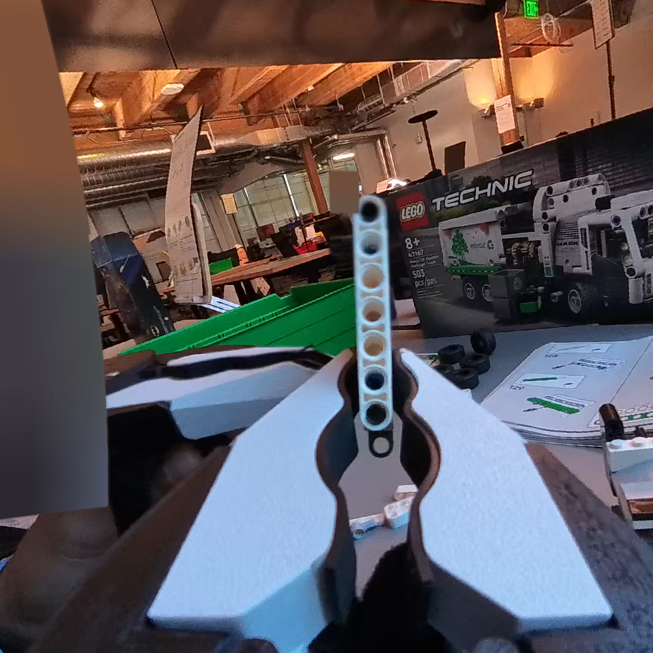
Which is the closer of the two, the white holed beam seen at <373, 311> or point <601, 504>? point <601, 504>
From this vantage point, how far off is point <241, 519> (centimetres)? approx. 7.7 centimetres
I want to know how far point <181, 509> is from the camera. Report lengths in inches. approx. 3.2 inches
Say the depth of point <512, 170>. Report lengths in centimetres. approx. 49.7 centimetres
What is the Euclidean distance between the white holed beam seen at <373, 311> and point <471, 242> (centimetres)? approx. 47.4 centimetres
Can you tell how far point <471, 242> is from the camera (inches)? approx. 21.6 inches
